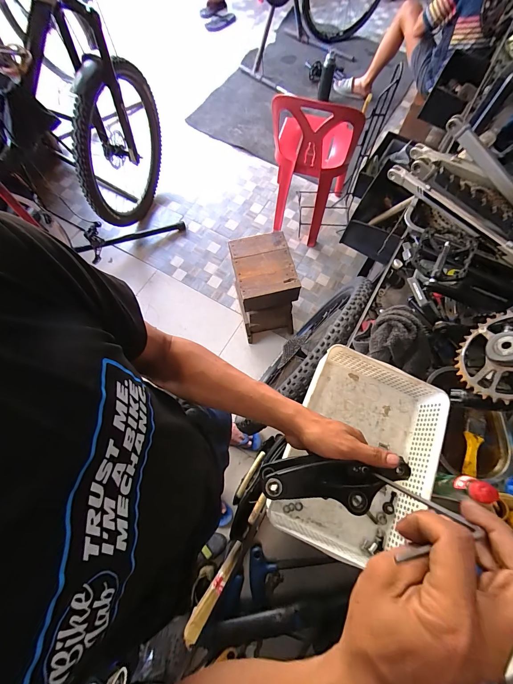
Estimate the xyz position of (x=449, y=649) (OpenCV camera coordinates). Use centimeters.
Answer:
(10.4, 16.6, 15.9)

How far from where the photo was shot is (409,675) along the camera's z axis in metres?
0.165

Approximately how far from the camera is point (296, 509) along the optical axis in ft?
1.762

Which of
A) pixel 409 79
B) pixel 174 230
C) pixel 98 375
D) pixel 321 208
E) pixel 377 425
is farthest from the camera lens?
pixel 409 79

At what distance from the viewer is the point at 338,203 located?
1.813 meters

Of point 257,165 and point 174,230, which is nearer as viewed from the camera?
point 174,230

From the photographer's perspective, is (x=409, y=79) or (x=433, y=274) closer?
(x=433, y=274)

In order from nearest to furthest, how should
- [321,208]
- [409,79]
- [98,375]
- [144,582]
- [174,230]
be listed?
1. [98,375]
2. [144,582]
3. [321,208]
4. [174,230]
5. [409,79]

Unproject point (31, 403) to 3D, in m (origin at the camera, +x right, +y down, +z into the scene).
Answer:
(-0.147, 0.040, 0.193)

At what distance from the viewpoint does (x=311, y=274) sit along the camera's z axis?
172.2 cm

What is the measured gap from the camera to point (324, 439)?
0.365m

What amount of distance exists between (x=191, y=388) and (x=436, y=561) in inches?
12.96

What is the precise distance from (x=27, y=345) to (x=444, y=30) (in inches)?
98.22

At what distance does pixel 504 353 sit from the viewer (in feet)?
1.243

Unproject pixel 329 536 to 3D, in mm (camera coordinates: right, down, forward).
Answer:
(131, 347, 525)

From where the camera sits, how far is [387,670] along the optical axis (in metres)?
0.171

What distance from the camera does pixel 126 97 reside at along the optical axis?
1784 mm

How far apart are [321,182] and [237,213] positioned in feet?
1.874

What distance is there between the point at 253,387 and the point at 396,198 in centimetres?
97.5

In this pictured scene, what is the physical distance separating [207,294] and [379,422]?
4.158ft

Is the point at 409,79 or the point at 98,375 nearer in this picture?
the point at 98,375

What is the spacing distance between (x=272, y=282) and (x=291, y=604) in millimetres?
1010

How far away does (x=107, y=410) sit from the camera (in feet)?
0.796
